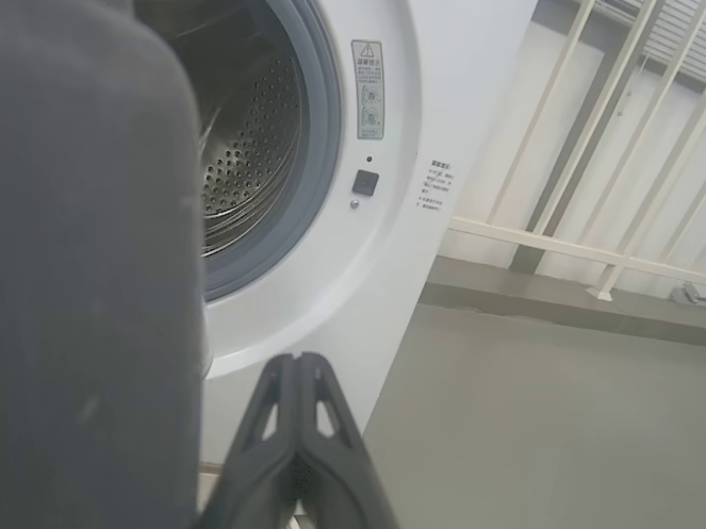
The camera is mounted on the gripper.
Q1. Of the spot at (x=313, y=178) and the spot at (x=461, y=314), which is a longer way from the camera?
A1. The spot at (x=461, y=314) is farther.

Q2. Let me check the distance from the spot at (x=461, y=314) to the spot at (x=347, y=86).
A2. Best guess: 1.204 m.

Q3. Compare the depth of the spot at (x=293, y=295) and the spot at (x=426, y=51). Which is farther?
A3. The spot at (x=293, y=295) sits farther back.

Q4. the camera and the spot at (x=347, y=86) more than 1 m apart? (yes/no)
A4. No.

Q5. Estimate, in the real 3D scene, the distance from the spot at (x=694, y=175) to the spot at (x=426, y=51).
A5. About 1.754 m, straight-line.

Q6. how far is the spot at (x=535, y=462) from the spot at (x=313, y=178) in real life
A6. I'd say 0.791 m.

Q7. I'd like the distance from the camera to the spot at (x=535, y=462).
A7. About 1.008 m.

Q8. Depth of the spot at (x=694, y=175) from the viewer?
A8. Somewhere near 1.846 m.

